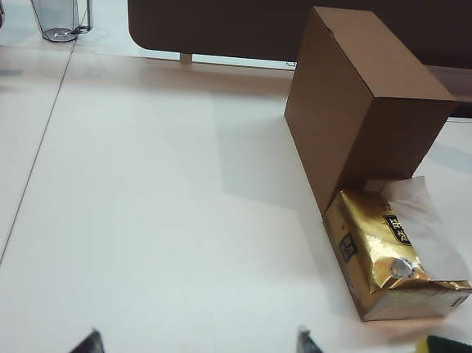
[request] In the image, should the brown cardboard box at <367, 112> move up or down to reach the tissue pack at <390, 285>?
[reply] down
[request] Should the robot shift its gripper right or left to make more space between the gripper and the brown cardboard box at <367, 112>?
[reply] left
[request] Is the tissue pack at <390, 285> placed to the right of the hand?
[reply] yes
